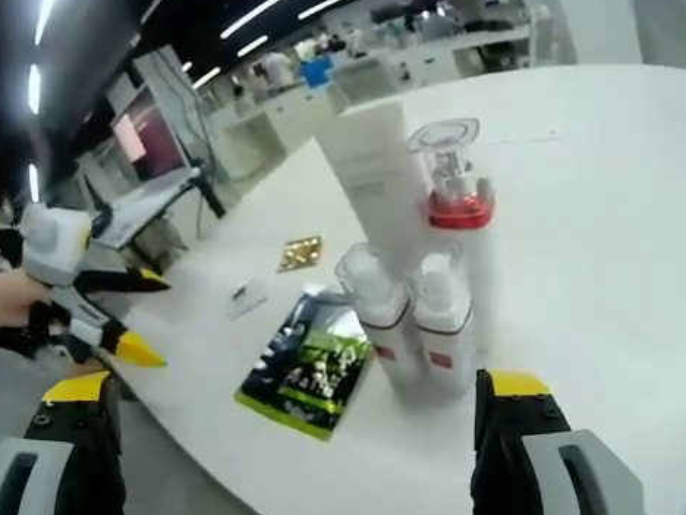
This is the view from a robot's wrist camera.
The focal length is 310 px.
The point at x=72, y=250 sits 21 cm from the camera.
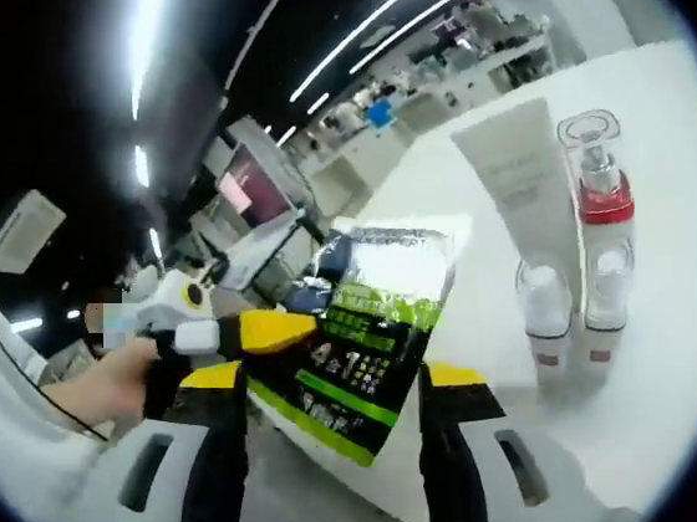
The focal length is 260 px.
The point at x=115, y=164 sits 201 cm from the camera.
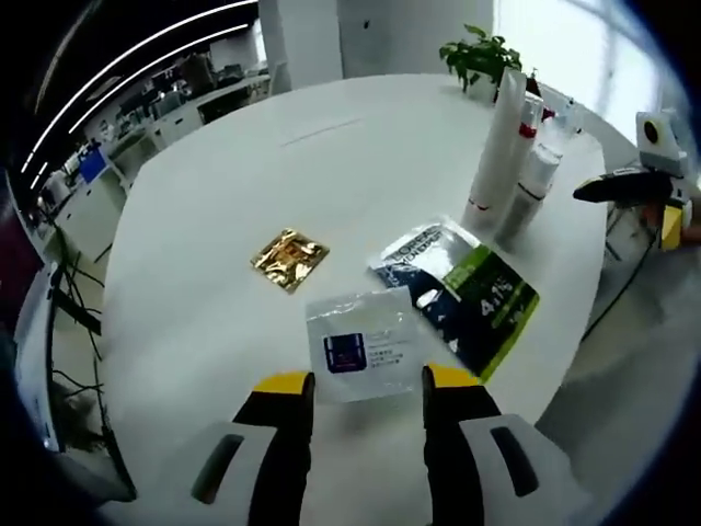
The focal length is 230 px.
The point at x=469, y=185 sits 31 cm from the camera.
